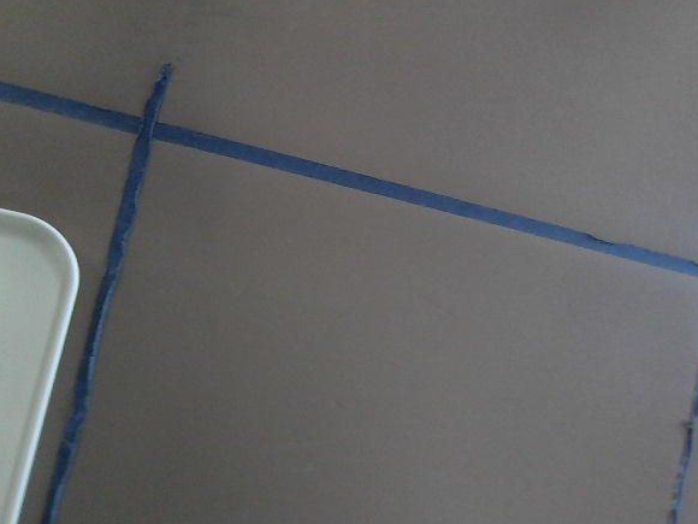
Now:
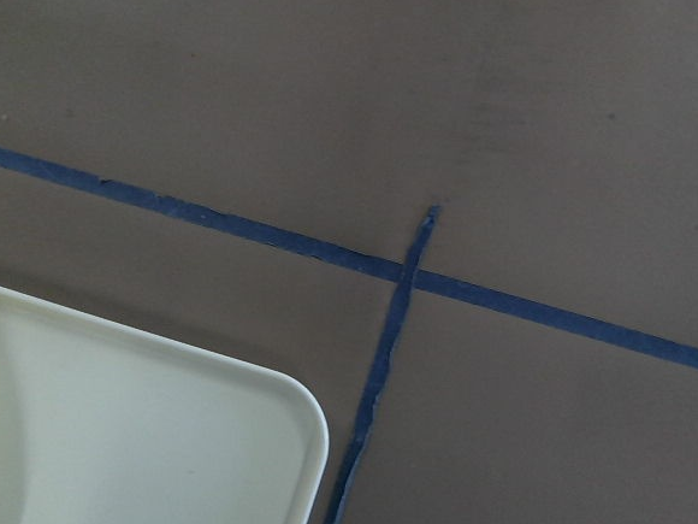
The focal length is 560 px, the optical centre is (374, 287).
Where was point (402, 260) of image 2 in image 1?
[140, 114]
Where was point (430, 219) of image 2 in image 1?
[163, 76]
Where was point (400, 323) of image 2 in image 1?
[142, 170]
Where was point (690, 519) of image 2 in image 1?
[391, 315]
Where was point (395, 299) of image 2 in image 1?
[136, 149]
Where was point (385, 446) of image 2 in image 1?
[136, 276]
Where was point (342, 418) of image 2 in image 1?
[93, 255]
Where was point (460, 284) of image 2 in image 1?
[195, 135]
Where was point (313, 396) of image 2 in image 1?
[62, 236]
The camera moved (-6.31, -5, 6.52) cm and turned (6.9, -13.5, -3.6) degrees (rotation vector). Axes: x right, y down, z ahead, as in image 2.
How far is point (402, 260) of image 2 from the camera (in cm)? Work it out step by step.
Match in image 1: (140, 114)
Lens distortion: small
Without the rotation = (140, 114) rotated by (-6.9, 13.5, 3.6) degrees = (296, 185)
Disparity in x = 296 - 402 = -106 px
Pixels from centre = 296 - 374 = -78 px
Depth = (focal length * move right - pixels from centre * move ahead) / disparity = (560 * (-6.31) - (-78) * 6.52) / (-106) = (-3533.6 - (-508.56)) / (-106) = -3025.04 / (-106) = 28.5 cm
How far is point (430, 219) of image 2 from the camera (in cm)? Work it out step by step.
Match in image 1: (163, 76)
Lens distortion: small
Without the rotation = (163, 76) rotated by (-6.9, 13.5, 3.6) degrees = (319, 152)
Disparity in x = 319 - 430 = -111 px
Pixels from centre = 319 - 374 = -55 px
Depth = (focal length * move right - pixels from centre * move ahead) / disparity = (560 * (-6.31) - (-55) * 6.52) / (-111) = (-3533.6 - (-358.6)) / (-111) = -3175 / (-111) = 28.6 cm
